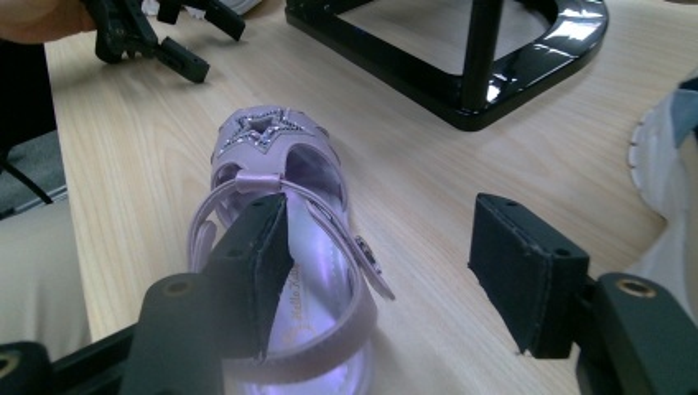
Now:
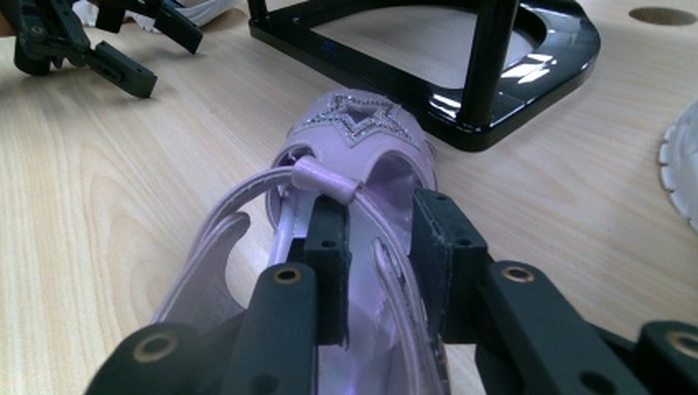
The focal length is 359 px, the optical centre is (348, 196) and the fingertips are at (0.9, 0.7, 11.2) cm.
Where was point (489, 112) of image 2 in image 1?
[483, 98]
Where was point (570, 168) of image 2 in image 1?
[551, 146]
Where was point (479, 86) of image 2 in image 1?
[474, 76]
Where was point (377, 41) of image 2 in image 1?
[399, 26]
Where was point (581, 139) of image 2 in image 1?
[568, 120]
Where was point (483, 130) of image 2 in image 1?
[479, 113]
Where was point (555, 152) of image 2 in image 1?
[541, 132]
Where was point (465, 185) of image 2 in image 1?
[458, 159]
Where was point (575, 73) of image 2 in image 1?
[572, 60]
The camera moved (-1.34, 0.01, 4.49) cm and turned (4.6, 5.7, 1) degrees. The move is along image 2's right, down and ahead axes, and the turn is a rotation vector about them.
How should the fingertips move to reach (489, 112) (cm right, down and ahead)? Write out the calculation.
In image 1: (483, 98)
Lens distortion: small
Corrected for the turn = (483, 98) rotated by (-4.6, -5.7, -1) degrees = (440, 129)
Disparity in x = 440 - 489 = -49 px
Pixels from centre = 440 - 348 = 92 px
Depth = (focal length · move right - pixels from centre · move ahead) / disparity = (359 · (-1.34) - 92 · 4.49) / (-49) = (-481.06 - 413.08) / (-49) = -894.14 / (-49) = 18.2 cm
Right of the camera = (x - centre x) · depth / focal length = (489 - 348) · 18.2 / 359 = 7.1 cm
Down from the camera = (y - centre y) · depth / focal length = (112 - 196) · 18.2 / 359 = -4.3 cm
Offset = (right, down, depth) - fingertips = (7.1, -4.3, 18.2) - (0.9, 0.7, 11.2) = (6.2, -5.0, 7.0) cm
Between the fingers? no
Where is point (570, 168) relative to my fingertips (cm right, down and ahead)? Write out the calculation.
In image 1: (551, 146)
Lens distortion: small
Corrected for the turn = (551, 146) rotated by (-4.6, -5.7, -1) degrees = (504, 174)
Disparity in x = 504 - 570 = -66 px
Pixels from centre = 504 - 348 = 156 px
Depth = (focal length · move right - pixels from centre · move ahead) / disparity = (359 · (-1.34) - 156 · 4.49) / (-66) = (-481.06 - 700.44) / (-66) = -1181.5 / (-66) = 17.9 cm
Right of the camera = (x - centre x) · depth / focal length = (570 - 348) · 17.9 / 359 = 11.1 cm
Down from the camera = (y - centre y) · depth / focal length = (168 - 196) · 17.9 / 359 = -1.4 cm
Offset = (right, down, depth) - fingertips = (11.1, -1.4, 17.9) - (0.9, 0.7, 11.2) = (10.2, -2.1, 6.7) cm
Between the fingers? no
